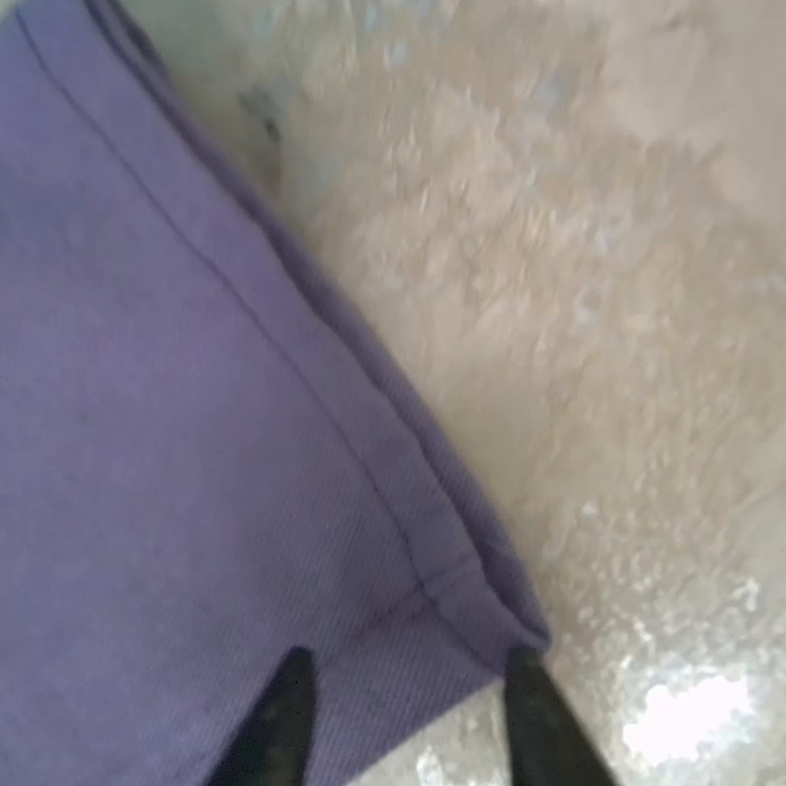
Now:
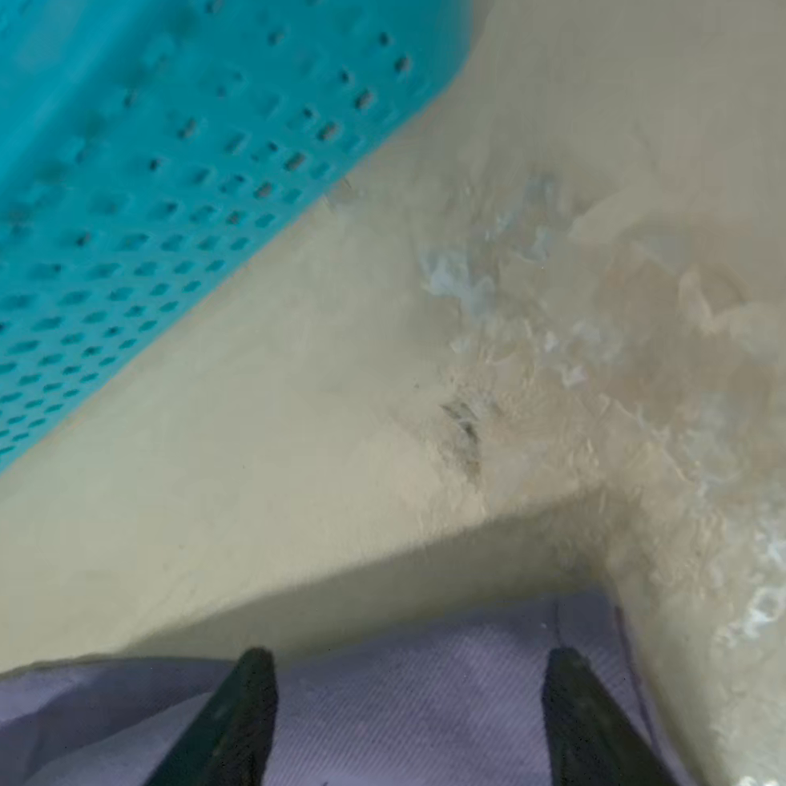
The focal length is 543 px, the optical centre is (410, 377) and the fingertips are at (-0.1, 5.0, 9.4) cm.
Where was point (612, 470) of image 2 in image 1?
[436, 163]
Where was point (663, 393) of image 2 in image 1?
[493, 70]
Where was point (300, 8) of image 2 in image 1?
out of view
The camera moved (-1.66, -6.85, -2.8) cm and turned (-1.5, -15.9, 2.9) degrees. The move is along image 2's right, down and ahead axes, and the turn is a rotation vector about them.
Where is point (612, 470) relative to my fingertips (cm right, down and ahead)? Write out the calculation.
Same point in image 1: (436, 163)
Lens distortion: small
With the camera's turn undone = (436, 163) rotated by (1.5, 15.9, -2.9) degrees = (582, 130)
Parallax in y = 130 - 470 = -340 px
Pixels from centre = 130 - 377 = -247 px
Depth = (focal length · move down - pixels from centre · move ahead) / parallax = (543 · (-6.85) - (-247) · (-2.8)) / (-340) = (-3719.55 - 691.6) / (-340) = -4411.15 / (-340) = 13.0 cm
Right of the camera = (x - centre x) · depth / focal length = (612 - 410) · 13.0 / 543 = 4.8 cm
Down from the camera = (y - centre y) · depth / focal length = (470 - 377) · 13.0 / 543 = 2.2 cm
From the fingertips = (right, down, depth) - fingertips = (4.8, 2.2, 13.0) - (-0.1, 5.0, 9.4) = (4.9, -2.8, 3.6) cm
Is that point where the fingertips would close? no
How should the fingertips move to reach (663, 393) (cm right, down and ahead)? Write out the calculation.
Same point in image 1: (493, 70)
Lens distortion: small
With the camera's turn undone = (493, 70) rotated by (1.5, 15.9, -2.9) degrees = (643, 16)
Parallax in y = 16 - 393 = -377 px
Pixels from centre = 16 - 377 = -361 px
Depth = (focal length · move down - pixels from centre · move ahead) / parallax = (543 · (-6.85) - (-361) · (-2.8)) / (-377) = (-3719.55 - 1010.8) / (-377) = -4730.35 / (-377) = 12.5 cm
Right of the camera = (x - centre x) · depth / focal length = (663 - 410) · 12.5 / 543 = 5.8 cm
Down from the camera = (y - centre y) · depth / focal length = (393 - 377) · 12.5 / 543 = 0.4 cm
From the fingertips = (right, down, depth) - fingertips = (5.8, 0.4, 12.5) - (-0.1, 5.0, 9.4) = (5.9, -4.6, 3.1) cm
Is that point where the fingertips would close? no
